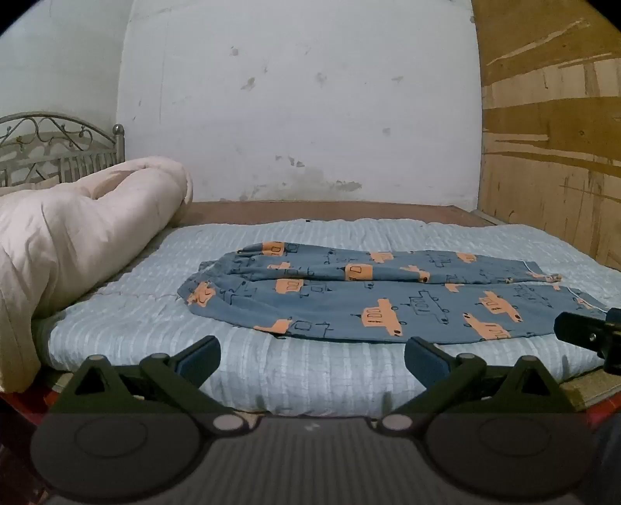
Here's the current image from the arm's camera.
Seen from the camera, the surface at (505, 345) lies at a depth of 9.8in.
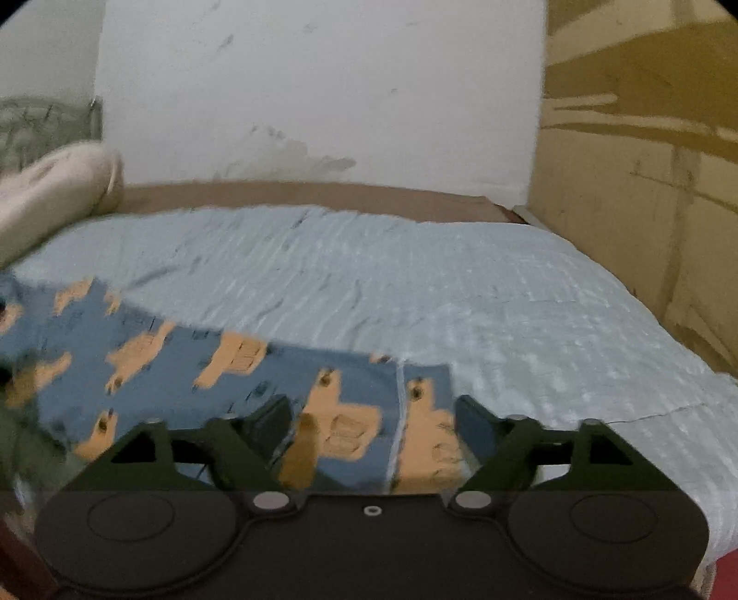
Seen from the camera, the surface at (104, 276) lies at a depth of 14.6in.
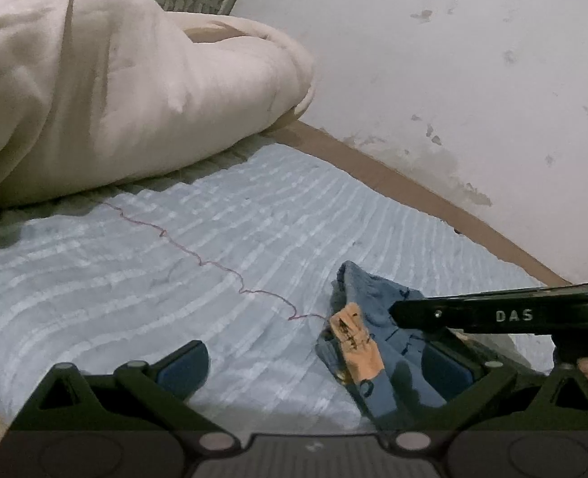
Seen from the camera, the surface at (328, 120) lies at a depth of 55.8in.
